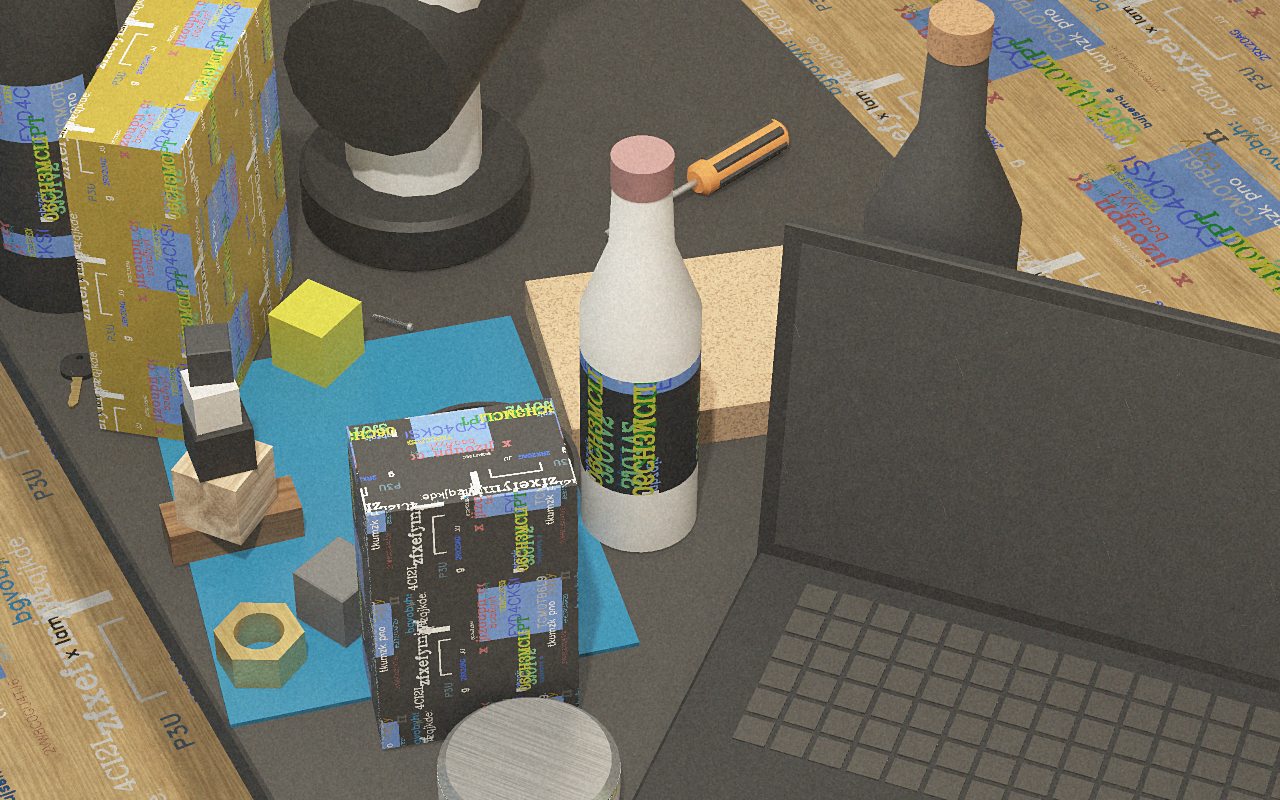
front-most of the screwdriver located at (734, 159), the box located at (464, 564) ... the box
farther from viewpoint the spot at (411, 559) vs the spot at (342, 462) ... the spot at (342, 462)
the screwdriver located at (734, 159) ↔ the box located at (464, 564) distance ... 0.47 meters
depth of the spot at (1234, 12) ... 3.07 meters
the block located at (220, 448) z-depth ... 1.54 meters
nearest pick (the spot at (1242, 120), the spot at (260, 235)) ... the spot at (260, 235)
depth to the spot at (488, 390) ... 1.69 meters
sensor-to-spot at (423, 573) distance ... 1.42 meters
